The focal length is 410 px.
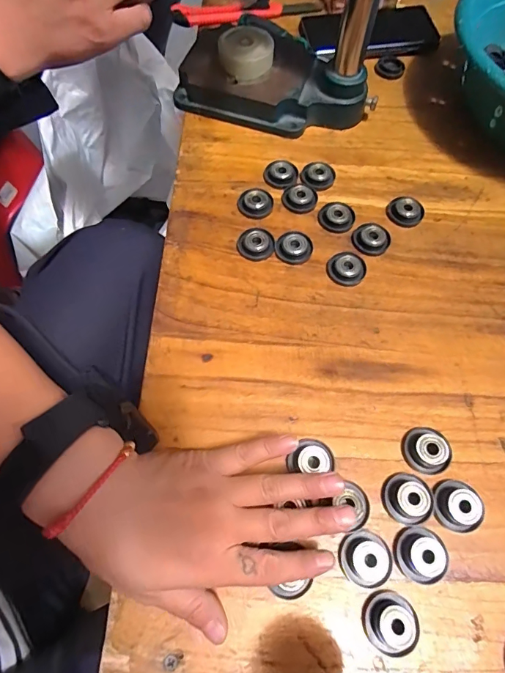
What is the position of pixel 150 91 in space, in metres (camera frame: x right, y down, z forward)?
(-0.150, -0.360, 0.598)

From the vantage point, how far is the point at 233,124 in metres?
0.428

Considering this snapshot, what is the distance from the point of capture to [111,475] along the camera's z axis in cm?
22.4

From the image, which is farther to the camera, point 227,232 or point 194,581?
point 227,232

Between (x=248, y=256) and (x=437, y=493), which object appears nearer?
(x=437, y=493)

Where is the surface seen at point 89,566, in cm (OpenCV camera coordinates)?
(-8.7, 12.2, 22.2)

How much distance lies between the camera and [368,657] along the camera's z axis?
25.7 centimetres

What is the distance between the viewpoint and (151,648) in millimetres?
255

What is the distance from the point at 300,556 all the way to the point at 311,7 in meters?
0.592

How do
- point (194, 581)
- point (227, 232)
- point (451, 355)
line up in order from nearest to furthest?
point (194, 581) < point (451, 355) < point (227, 232)

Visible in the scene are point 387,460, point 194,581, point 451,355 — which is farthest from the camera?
point 451,355

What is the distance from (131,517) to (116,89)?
0.618 metres

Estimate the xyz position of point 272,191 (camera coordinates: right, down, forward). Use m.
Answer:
(0.019, -0.139, 0.393)

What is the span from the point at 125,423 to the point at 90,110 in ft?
1.885

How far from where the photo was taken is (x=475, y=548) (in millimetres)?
280

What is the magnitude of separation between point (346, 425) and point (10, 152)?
769 mm

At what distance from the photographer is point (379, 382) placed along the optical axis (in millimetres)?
323

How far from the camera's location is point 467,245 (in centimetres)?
37.7

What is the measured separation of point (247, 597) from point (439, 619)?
12.2cm

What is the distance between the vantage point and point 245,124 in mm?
425

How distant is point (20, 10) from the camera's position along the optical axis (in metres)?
0.312

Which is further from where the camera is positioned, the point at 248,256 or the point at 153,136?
the point at 153,136

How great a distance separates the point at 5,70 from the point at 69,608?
1.481 ft
